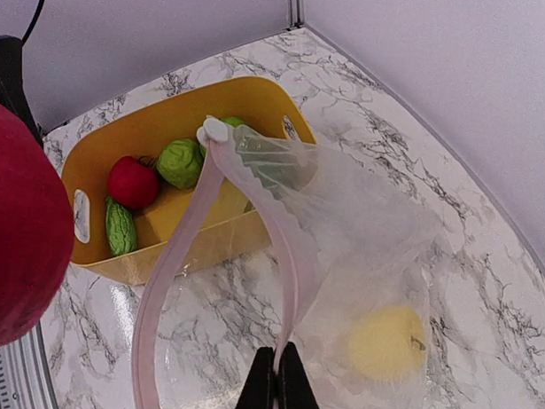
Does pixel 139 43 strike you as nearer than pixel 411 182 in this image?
No

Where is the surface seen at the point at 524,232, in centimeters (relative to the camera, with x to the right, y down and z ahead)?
(38.7, 4.2, 35.8)

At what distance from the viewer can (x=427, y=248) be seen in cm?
36.5

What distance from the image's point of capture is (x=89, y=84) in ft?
1.943

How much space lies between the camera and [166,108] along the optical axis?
38.9 centimetres

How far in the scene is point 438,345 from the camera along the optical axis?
0.303 metres

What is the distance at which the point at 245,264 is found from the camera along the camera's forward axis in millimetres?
365

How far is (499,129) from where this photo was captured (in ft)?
1.160

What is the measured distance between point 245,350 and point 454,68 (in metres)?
0.492

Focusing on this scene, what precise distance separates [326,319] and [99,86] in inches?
27.01

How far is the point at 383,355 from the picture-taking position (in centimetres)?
29.1

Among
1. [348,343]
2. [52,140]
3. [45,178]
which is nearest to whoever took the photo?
[45,178]

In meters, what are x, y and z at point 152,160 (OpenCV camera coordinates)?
(-0.175, -0.065, 0.423)

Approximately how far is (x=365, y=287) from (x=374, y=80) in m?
0.433

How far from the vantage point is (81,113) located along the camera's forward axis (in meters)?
0.630

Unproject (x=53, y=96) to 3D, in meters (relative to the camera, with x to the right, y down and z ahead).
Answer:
(-0.511, -0.254, 0.557)

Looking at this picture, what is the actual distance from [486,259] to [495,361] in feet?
0.461

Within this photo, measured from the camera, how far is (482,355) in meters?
0.286

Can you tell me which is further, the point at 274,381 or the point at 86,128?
the point at 86,128

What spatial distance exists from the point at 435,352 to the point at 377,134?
33.8 centimetres

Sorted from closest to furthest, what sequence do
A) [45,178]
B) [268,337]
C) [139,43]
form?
[45,178] → [268,337] → [139,43]

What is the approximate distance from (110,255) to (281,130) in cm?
29.1

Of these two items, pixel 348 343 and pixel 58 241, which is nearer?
pixel 58 241
